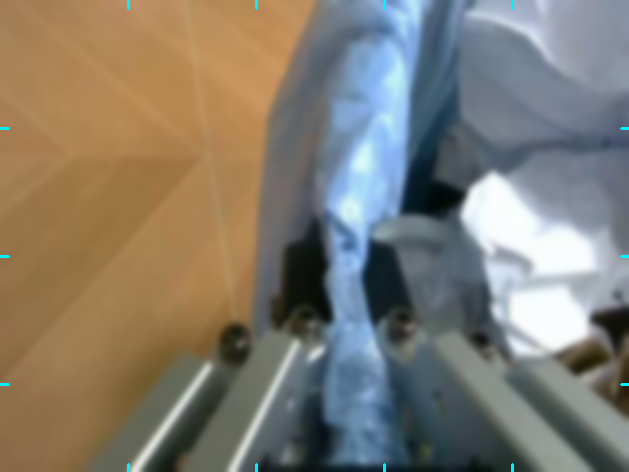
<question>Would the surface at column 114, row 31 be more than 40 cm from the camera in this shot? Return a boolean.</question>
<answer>true</answer>
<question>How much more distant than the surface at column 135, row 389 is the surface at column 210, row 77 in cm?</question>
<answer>25.1</answer>
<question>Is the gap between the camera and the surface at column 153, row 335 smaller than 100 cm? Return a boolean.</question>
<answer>true</answer>
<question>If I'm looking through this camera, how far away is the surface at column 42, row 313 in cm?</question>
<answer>38.7</answer>
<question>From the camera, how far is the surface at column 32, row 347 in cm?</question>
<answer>37.1</answer>
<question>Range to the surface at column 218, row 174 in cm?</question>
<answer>54.9</answer>
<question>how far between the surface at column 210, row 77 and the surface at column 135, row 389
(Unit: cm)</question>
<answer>43.2</answer>
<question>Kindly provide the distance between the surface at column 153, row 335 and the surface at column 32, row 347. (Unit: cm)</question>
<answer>12.3</answer>
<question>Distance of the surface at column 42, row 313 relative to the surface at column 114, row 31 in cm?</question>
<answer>41.1</answer>
